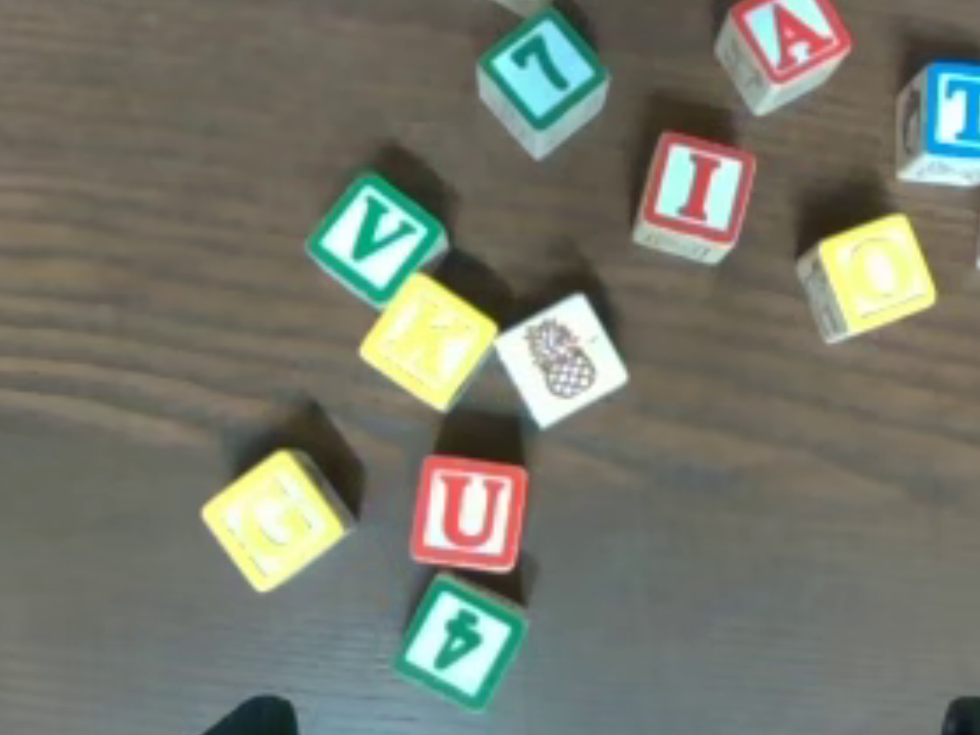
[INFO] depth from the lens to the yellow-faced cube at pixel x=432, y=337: 332 millimetres
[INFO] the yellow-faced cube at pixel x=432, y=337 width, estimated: 32 millimetres
